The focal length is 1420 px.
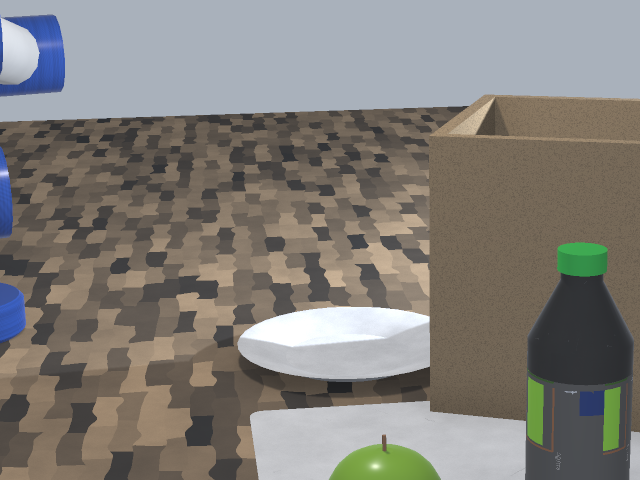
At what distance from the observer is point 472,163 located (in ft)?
3.461

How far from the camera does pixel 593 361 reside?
847mm

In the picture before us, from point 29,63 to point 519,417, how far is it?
27.21 inches

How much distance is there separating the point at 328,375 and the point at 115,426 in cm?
18.1

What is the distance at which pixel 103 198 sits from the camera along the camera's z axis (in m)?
1.871

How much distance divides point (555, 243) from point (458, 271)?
78 mm

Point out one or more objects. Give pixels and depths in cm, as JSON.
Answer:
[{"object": "plate", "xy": [340, 343], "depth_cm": 126.9}]

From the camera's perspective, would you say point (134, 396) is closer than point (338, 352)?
Yes

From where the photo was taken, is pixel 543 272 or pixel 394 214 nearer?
pixel 543 272

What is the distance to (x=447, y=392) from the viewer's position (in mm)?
1108

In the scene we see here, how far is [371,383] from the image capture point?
3.874 ft

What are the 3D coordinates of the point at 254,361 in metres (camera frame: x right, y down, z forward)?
(-0.055, 0.102, 1.189)

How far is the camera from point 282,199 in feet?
6.040

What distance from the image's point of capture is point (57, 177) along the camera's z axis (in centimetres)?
200.6

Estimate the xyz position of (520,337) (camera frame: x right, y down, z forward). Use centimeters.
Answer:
(15.2, 7.4, 107.7)

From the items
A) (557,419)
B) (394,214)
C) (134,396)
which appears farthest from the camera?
(394,214)

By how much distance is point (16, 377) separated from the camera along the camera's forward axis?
3.985 ft

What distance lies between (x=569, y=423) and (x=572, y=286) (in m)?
0.083
